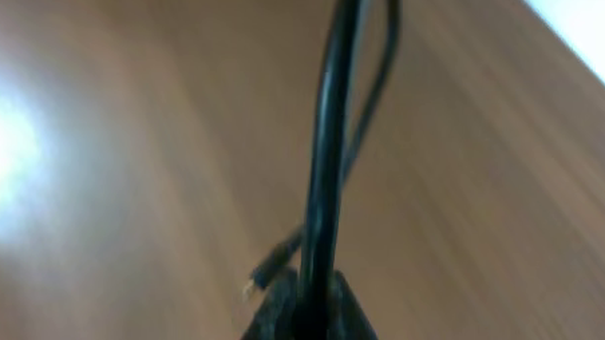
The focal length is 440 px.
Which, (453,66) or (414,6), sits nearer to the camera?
(453,66)

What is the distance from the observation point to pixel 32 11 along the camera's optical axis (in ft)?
1.689

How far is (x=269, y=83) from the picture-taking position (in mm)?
479

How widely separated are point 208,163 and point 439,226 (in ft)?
0.775

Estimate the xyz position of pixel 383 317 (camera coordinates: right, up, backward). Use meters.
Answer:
(0.072, -0.129, -0.389)

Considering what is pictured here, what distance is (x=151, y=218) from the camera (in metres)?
0.422

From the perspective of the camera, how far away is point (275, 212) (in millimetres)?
424

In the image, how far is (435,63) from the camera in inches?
19.30

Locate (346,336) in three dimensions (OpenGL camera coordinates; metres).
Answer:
(0.007, -0.025, -0.066)

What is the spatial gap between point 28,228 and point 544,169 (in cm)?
51.0

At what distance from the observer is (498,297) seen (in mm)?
395

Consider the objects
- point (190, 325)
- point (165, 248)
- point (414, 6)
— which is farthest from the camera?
point (414, 6)

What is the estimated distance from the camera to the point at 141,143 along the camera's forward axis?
45.1cm

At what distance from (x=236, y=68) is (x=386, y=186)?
21.1cm

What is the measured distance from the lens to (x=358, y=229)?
0.418m

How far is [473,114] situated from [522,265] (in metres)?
0.162

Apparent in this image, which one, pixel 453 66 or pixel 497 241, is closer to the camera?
pixel 497 241

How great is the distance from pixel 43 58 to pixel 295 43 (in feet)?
0.938

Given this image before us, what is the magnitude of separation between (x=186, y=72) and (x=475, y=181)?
1.084 feet

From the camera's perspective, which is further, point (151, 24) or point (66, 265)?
point (151, 24)

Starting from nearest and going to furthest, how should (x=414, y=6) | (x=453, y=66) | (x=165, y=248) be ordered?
(x=165, y=248) → (x=453, y=66) → (x=414, y=6)

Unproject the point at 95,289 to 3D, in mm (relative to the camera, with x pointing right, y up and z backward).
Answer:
(-183, -106, -397)

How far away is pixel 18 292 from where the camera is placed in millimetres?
397
